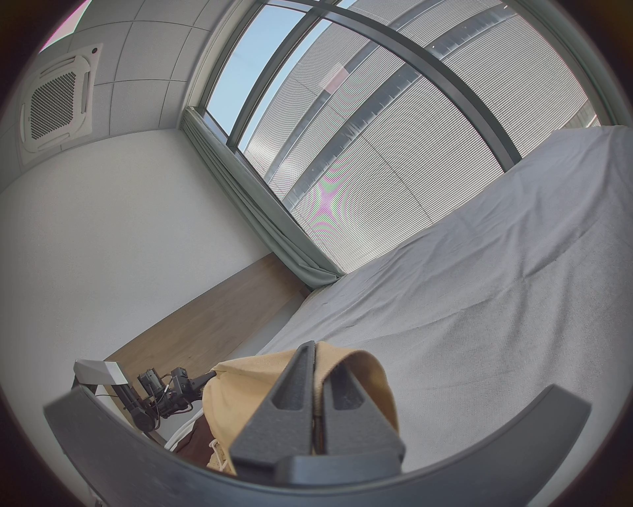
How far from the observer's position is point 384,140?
0.851 m

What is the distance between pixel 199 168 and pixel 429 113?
1979mm

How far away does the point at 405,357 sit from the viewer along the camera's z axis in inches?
10.48

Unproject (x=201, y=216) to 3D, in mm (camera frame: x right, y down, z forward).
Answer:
(-929, -306, 1213)

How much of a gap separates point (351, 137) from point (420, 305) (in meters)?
1.019

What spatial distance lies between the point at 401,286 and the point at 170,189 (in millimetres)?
1761

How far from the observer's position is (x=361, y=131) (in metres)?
0.890

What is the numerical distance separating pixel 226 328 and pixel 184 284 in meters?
0.390

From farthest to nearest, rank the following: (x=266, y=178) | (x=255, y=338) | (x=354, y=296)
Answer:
1. (x=266, y=178)
2. (x=255, y=338)
3. (x=354, y=296)

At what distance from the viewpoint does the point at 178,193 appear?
1.160 metres

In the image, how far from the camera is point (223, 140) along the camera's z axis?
141.7cm

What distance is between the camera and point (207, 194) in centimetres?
135.0

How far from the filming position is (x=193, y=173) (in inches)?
53.36

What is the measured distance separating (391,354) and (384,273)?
1.478ft

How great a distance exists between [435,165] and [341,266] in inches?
36.12

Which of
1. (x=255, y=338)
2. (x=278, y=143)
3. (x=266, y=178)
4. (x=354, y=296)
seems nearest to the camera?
(x=354, y=296)

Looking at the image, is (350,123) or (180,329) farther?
(350,123)

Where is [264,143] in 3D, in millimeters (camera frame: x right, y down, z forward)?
(-427, -913, 1243)

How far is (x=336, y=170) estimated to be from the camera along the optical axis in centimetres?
105.4

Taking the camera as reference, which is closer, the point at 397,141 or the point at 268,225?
the point at 397,141

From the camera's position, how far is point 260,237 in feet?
4.544

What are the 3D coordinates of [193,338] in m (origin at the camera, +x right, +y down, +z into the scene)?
(-0.677, 0.466, 0.754)

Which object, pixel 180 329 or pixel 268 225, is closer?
pixel 180 329
